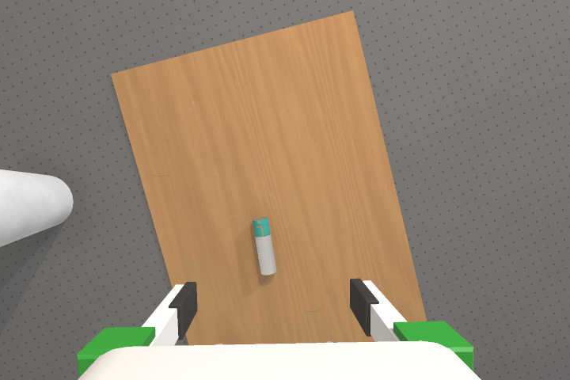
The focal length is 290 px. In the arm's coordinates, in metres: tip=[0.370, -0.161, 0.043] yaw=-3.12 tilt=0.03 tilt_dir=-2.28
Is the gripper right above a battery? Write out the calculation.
Battery: pixel (264, 245)
Going straight down, the gripper lands at: (270, 251)
Offset right in the picture: about -0.005 m
Offset up in the picture: about 0.005 m
Picture right, in the arm's axes = (cos(yaw), sin(yaw)) = (cos(-3.12), sin(-3.12)) = (-1.000, -0.022)
Picture up, in the arm's axes = (-sin(yaw), cos(yaw)) = (0.022, -1.000)
Move = offset right * picture right + offset up * picture up = -0.005 * (-1.000, -0.022) + 0.005 * (0.022, -1.000) = (0.005, -0.005) m
Goal = tip + move = (0.370, -0.161) + (0.005, -0.005) = (0.375, -0.166) m
Distance to move = sqrt(0.005^2 + (-0.005)^2) = 0.007 m
Lined up (within 0.02 m)? 0.007 < 0.02, so yes
